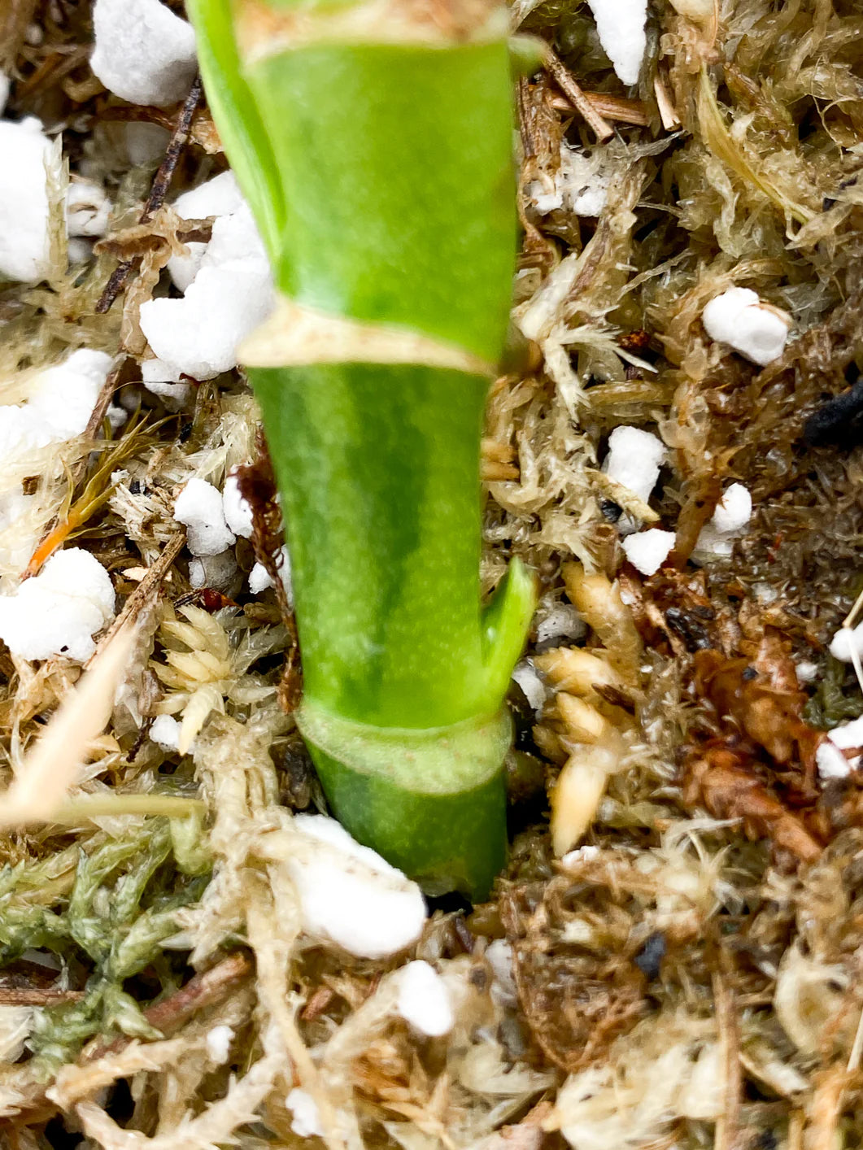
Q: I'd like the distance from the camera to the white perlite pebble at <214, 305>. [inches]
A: around 2.5 inches
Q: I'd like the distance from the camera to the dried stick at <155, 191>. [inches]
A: around 2.6 inches
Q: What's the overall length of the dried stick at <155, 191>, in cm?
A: around 1.2 centimeters
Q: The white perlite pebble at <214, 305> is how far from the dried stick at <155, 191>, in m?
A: around 0.007 meters
